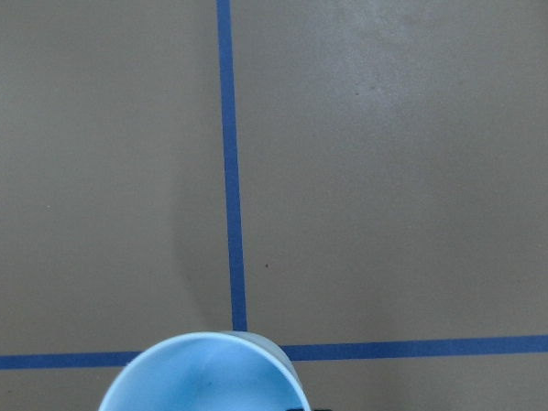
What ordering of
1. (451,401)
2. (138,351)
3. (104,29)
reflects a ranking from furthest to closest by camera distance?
(104,29) → (138,351) → (451,401)

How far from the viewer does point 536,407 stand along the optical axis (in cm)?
24.8

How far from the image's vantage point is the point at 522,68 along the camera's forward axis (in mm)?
267

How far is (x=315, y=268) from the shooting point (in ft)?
0.911

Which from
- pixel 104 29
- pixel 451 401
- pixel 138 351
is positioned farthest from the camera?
pixel 104 29

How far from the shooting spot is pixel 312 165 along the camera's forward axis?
284mm

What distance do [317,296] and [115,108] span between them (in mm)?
200

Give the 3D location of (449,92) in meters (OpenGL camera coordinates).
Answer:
(0.114, 0.073, -0.273)

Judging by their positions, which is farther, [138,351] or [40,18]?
[40,18]

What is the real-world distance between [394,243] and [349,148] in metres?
0.068

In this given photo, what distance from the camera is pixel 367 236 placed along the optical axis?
27.4cm

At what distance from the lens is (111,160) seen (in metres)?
0.310

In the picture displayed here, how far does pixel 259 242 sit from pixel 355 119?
10.4cm

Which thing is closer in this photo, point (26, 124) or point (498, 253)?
point (498, 253)

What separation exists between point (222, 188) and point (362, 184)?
0.313 ft

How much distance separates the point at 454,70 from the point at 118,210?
0.249 metres

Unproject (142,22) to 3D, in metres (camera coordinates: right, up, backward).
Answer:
(-0.099, 0.138, -0.316)

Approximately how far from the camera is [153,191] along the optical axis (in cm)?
30.2

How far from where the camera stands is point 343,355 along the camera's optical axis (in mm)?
270

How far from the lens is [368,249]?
273 mm

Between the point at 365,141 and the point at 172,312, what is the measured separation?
0.175m

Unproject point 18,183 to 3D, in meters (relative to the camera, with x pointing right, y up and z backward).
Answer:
(-0.195, 0.017, -0.321)

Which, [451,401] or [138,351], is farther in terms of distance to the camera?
[138,351]
